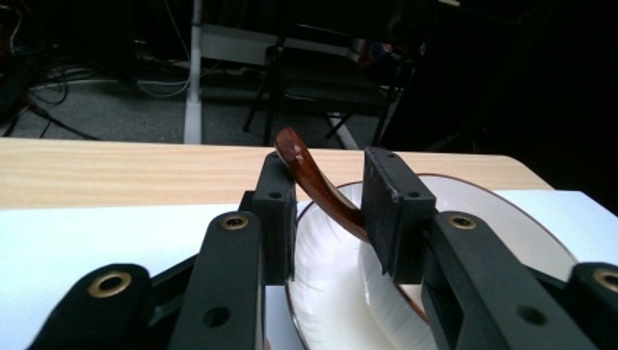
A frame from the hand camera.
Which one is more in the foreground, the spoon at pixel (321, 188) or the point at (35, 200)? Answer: The spoon at pixel (321, 188) is nearer the lens.
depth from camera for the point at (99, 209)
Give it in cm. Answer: It's 20.8 centimetres away.
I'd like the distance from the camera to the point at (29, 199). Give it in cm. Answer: The camera is 22.3 centimetres from the point at (29, 199).
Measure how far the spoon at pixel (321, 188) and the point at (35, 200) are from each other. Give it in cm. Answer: It's about 23.3 centimetres.
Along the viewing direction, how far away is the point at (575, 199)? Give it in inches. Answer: It's about 15.2 inches away.
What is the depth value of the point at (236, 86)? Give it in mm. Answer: Depth: 1737 millimetres.
